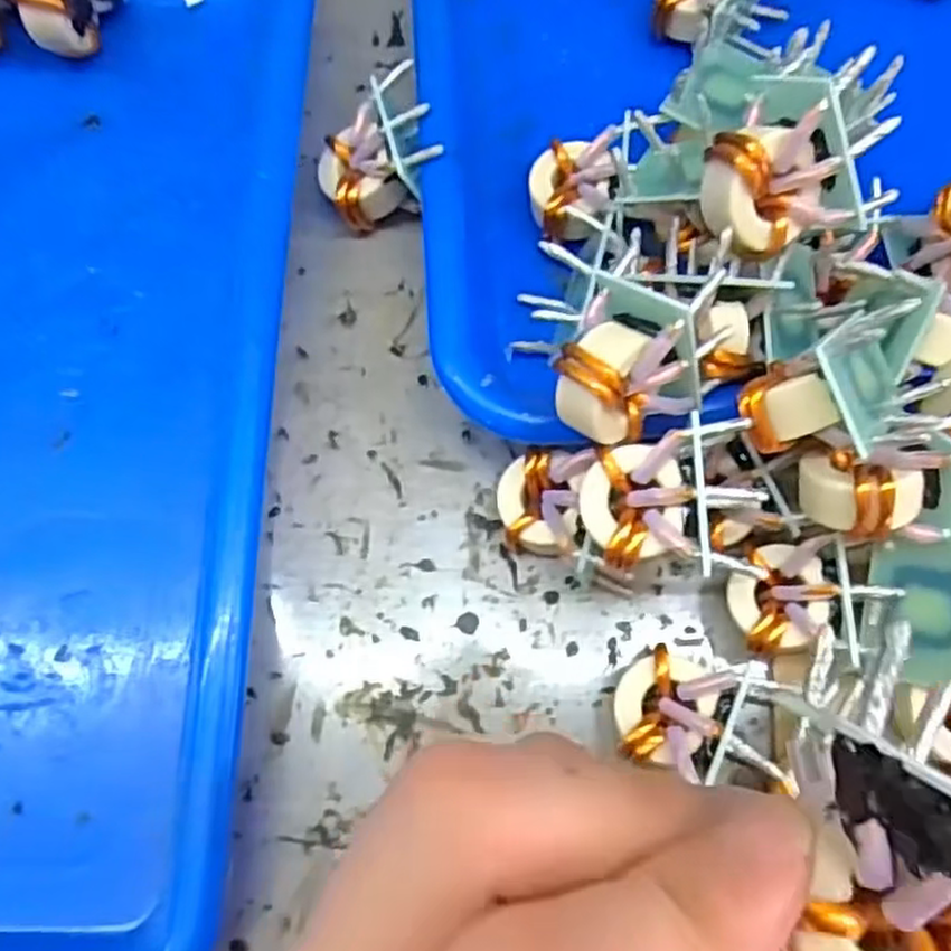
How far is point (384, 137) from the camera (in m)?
0.243
